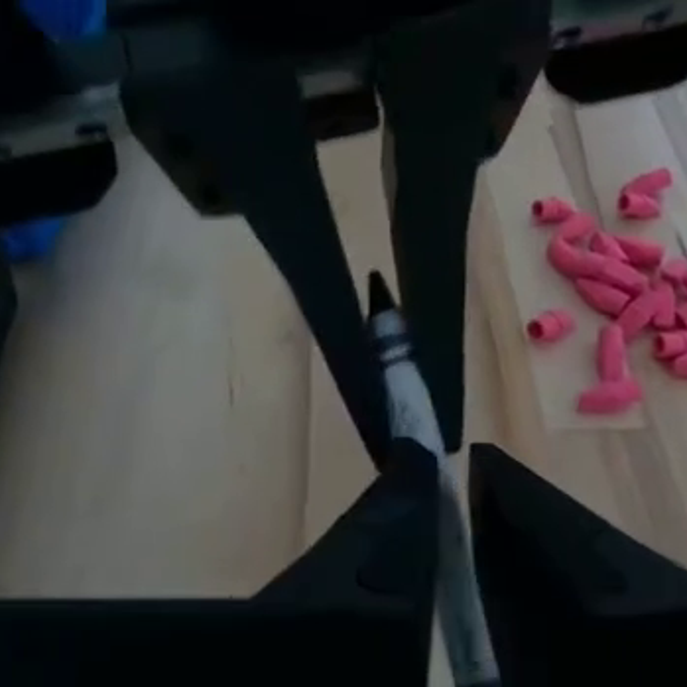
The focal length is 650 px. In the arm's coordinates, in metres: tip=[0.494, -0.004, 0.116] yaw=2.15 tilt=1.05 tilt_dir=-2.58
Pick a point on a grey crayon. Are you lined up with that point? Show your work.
Grey crayon: at (414, 422)
Spot straight below the gripper: (413, 658)
Offset right in the image ≈ -0.007 m
Offset up in the image ≈ 0.011 m
Image right, in the arm's axes = (cos(yaw), sin(yaw)) = (cos(2.15), sin(2.15)) = (-0.547, 0.837)
Image up, in the arm's axes = (-sin(yaw), cos(yaw)) = (-0.837, -0.547)
Move = offset right * image right + offset up * image up = -0.007 * (-0.547, 0.837) + 0.011 * (-0.837, -0.547) = (-0.005, -0.012) m
Goal = tip + move = (0.494, -0.004) + (-0.005, -0.012) = (0.489, -0.016) m
Length of the move = sqrt((-0.005)^2 + (-0.012)^2) = 0.013 m
Lined up (within 0.02 m)? 0.013 < 0.02, so yes
